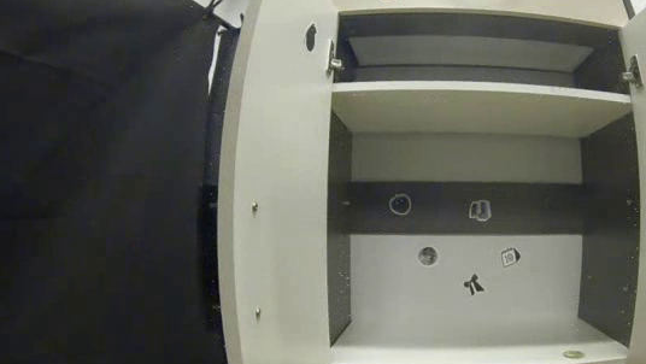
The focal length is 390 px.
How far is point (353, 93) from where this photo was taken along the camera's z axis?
54.7 cm

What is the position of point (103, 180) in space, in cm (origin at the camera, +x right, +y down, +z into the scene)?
(-52.2, -2.6, 80.9)

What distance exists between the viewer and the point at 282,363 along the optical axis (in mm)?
332

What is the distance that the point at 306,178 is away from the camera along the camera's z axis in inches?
17.36

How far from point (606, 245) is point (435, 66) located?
0.520 m

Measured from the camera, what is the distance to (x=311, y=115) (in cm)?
45.9

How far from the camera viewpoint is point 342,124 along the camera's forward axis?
2.311 feet

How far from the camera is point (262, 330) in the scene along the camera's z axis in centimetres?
30.2

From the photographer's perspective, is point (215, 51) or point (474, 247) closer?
point (474, 247)

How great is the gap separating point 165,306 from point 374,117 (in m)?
0.766

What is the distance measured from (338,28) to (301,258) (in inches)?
15.57

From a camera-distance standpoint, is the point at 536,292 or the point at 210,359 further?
the point at 210,359

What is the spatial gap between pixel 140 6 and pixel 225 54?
1.368ft

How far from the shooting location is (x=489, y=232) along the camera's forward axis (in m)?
0.701

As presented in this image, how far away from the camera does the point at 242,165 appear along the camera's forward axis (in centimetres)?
29.4

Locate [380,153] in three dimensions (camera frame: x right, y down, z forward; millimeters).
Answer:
(111, -64, 768)

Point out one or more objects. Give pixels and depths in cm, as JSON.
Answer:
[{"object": "white cabinet", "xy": [475, 154], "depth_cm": 72.2}]
